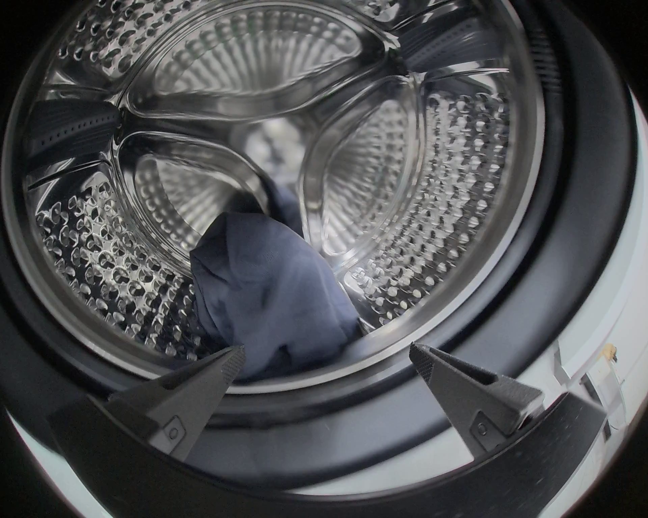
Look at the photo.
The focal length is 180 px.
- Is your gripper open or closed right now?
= It's open.
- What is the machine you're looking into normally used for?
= It is normally used for washing clothes and other laundry.
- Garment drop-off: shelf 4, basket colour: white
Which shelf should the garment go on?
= Shelf 4.
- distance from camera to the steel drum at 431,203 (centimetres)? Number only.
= 25.3
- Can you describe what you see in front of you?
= I'm looking into the shiny metal drum of a washing machine, with a single crumpled dark blue piece of fabric lying at the bottom. A dark rubber seal surrounds the opening, and part of the machine's white body shows on the right. My two black gripper fingers are at the bottom of the view.
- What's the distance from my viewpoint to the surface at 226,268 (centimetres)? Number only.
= 16.3
